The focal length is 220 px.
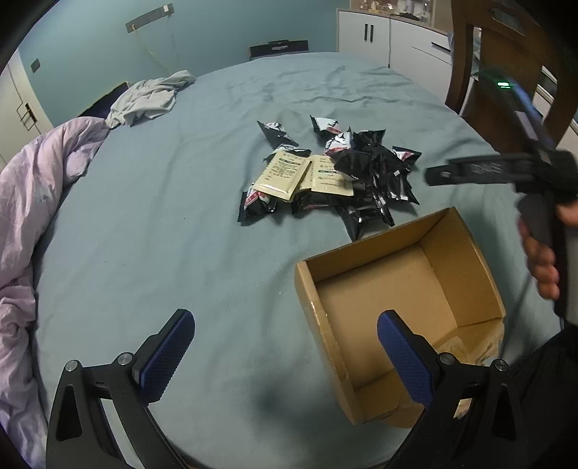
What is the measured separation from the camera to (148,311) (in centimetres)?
22.6

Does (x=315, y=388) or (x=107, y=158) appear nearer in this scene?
(x=315, y=388)

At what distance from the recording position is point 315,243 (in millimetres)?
256

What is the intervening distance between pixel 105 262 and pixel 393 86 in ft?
2.624

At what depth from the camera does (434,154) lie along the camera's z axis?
31.7cm

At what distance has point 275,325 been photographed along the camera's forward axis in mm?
216

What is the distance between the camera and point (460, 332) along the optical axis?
0.183 metres

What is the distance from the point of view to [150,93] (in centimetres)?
48.4

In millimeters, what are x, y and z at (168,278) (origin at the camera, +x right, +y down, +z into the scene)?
(-146, 40, 245)

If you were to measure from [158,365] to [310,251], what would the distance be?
0.665ft

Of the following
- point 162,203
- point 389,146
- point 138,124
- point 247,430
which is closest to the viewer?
point 247,430

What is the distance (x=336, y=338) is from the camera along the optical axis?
20.7cm

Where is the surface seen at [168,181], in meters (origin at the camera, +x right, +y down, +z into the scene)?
(-0.200, -0.109, 0.326)

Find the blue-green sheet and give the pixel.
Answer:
(181, 235)

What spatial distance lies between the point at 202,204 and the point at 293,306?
0.189 meters

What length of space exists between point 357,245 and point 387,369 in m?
0.135

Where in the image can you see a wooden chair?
[506,54]

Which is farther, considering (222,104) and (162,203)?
(222,104)

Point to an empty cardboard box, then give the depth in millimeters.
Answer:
(466,260), 171 millimeters

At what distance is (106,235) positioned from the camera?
28.7 cm

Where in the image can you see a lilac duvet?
[33, 217]

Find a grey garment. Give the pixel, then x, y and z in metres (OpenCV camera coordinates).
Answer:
[152, 97], at (-0.406, -0.448, 0.469)
